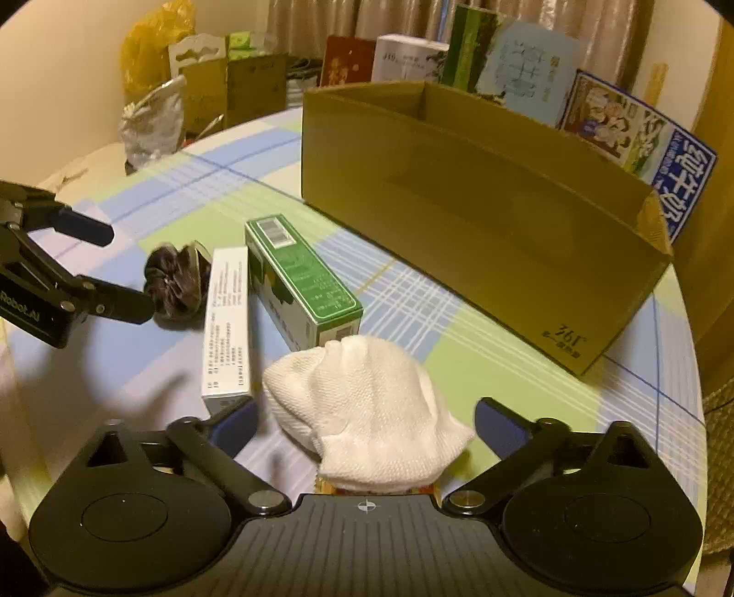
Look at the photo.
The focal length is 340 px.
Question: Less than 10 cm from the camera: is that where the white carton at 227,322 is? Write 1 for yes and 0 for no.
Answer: 0

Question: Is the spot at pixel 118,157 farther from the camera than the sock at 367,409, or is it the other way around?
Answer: The spot at pixel 118,157 is more distant.

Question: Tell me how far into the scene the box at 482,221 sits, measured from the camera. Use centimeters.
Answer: I'd estimate 23.5 cm.

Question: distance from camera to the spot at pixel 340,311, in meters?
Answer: Depth: 0.186 m.

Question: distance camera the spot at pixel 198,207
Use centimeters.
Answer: It's roughly 34.3 cm from the lens.

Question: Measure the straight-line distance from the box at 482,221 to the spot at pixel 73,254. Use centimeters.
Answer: About 40.1 cm apart.

